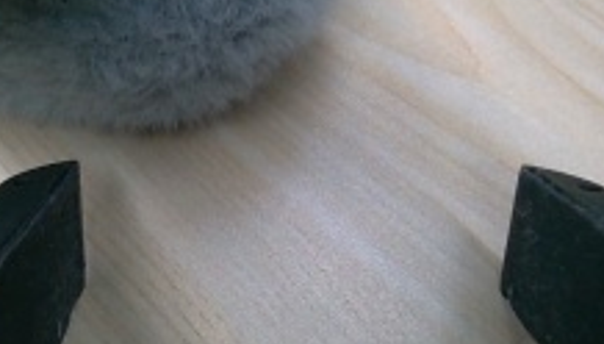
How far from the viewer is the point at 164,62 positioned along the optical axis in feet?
0.316

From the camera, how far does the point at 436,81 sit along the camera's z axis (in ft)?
0.426

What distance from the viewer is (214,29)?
96 millimetres

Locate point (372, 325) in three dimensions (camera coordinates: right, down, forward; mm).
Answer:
(11, 26, 104)

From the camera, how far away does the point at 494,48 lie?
13.6cm

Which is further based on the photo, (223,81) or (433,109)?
(433,109)

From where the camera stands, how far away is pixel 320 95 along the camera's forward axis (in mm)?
125

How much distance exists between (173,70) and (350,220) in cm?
4.2

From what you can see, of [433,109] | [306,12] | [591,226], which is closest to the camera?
[591,226]

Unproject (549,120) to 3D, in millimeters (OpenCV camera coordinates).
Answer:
(50, -11, 128)

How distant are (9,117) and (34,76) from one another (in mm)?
11

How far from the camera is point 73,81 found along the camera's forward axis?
3.83 inches

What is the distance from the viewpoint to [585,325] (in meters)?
0.078

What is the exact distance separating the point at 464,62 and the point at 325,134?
0.036m

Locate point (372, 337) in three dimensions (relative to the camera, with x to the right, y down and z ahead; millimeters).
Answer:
(11, 27, 103)

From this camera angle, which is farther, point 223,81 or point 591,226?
point 223,81

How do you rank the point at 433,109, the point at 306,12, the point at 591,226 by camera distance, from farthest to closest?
the point at 433,109 → the point at 306,12 → the point at 591,226

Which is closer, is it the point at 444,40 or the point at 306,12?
the point at 306,12

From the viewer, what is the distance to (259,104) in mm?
122

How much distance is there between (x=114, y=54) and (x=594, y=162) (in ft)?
0.306

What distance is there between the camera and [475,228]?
0.375ft
